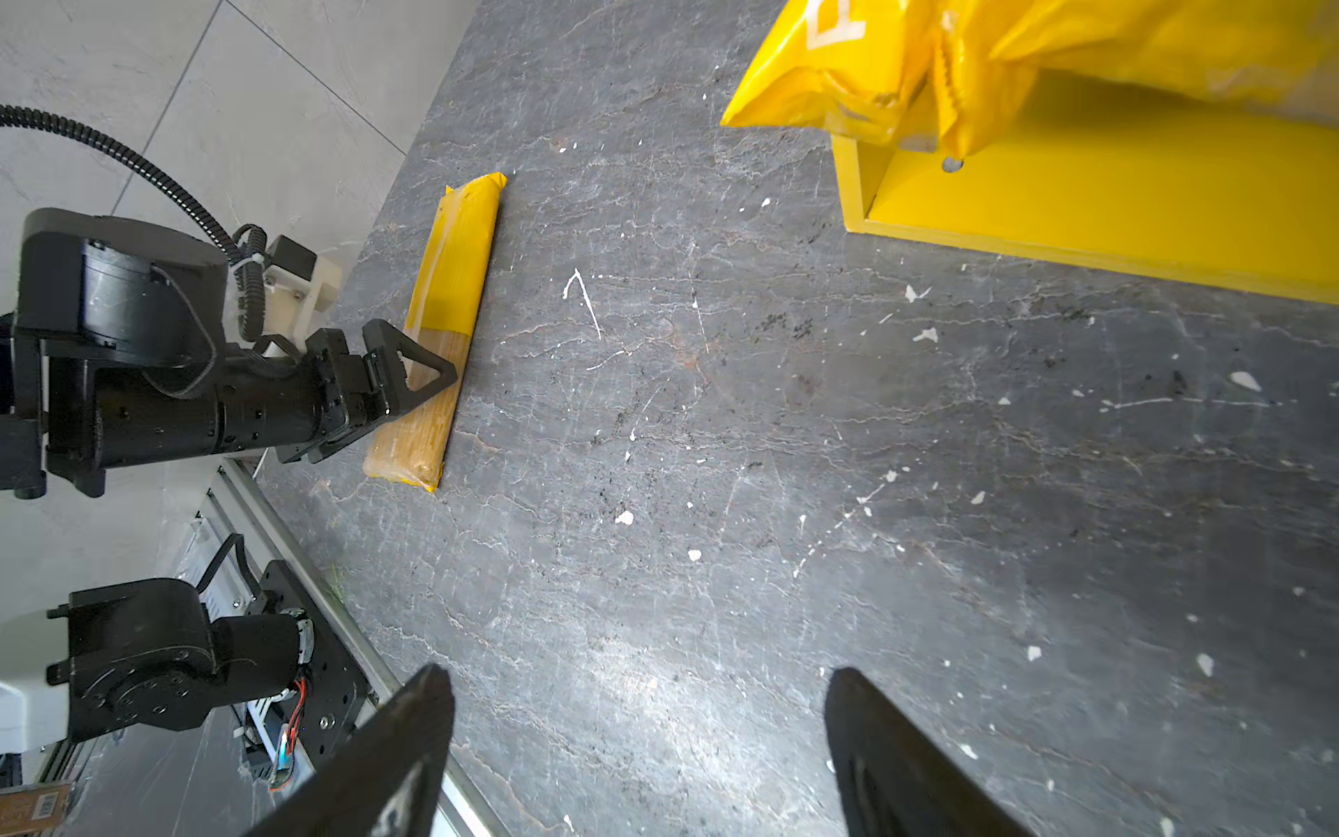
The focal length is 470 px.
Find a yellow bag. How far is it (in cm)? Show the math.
Position in the image: (839, 68)
Opposite edges: (757, 54), (926, 74)
Apparent size = √((926 − 757)² + (74 − 54)²) = 170 px
Physical size ≈ 4.1 cm
Distance = focal length × physical size / apparent size = 470 × 4.1 / 170 = 11.3 cm
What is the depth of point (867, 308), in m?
0.263
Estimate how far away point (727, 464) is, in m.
0.279
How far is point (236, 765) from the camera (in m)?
0.424
